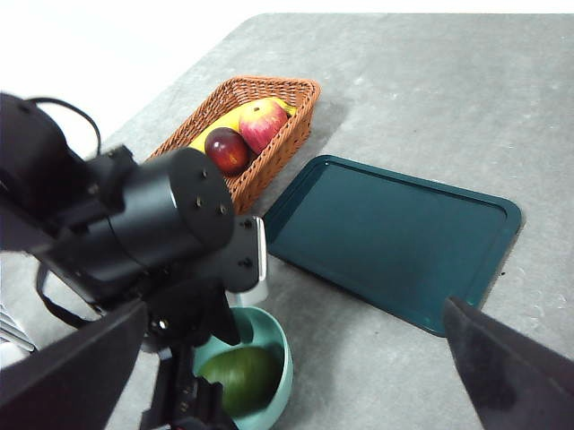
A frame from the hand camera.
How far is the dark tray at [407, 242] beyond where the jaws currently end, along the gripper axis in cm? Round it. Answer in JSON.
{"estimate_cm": 28}

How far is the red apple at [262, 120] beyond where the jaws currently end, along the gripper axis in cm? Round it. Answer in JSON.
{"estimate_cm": 44}

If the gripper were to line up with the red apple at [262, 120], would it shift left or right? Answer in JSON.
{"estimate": "left"}

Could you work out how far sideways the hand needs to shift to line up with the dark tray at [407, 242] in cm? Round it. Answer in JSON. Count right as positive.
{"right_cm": 12}

